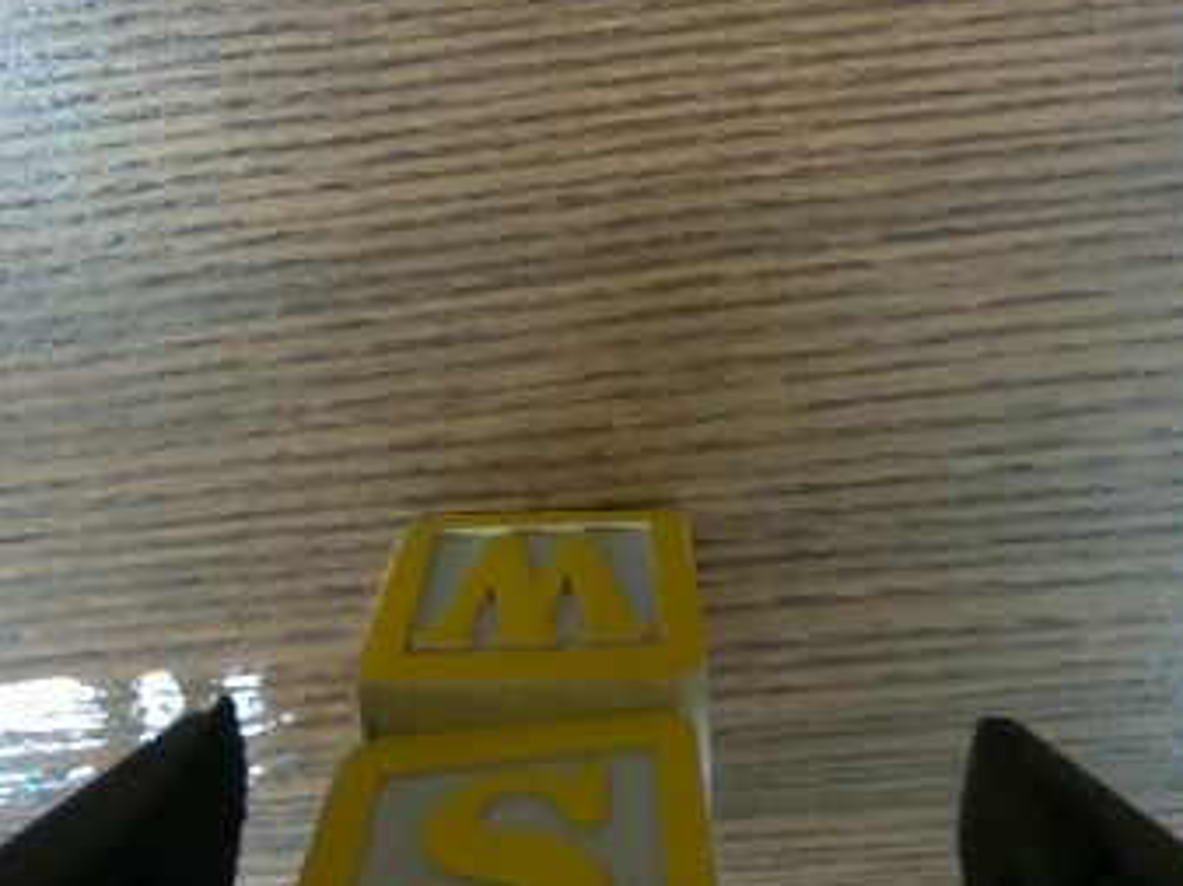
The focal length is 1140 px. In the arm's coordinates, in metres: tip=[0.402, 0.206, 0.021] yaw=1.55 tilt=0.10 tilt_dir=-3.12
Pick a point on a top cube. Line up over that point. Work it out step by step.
Top cube: pixel (537, 625)
Where the gripper would land: (599, 770)
Error right in the picture ≈ -0.006 m
Error up in the picture ≈ 0.007 m
Picture right, in the arm's axes = (cos(yaw), sin(yaw)) = (cos(1.55), sin(1.55)) = (0.021, 1.000)
Picture up, in the arm's axes = (-sin(yaw), cos(yaw)) = (-1.000, 0.021)
Move = error right · picture right + error up · picture up = -0.006 · (0.021, 1.000) + 0.007 · (-1.000, 0.021) = (-0.007, -0.006) m
Target = tip + move = (0.402, 0.206) + (-0.007, -0.006) = (0.395, 0.200) m
Distance to move = √((-0.007)² + (-0.006)²) = 0.009 m
Lined up to begin with (within 0.02 m)? 0.009 < 0.02, so yes
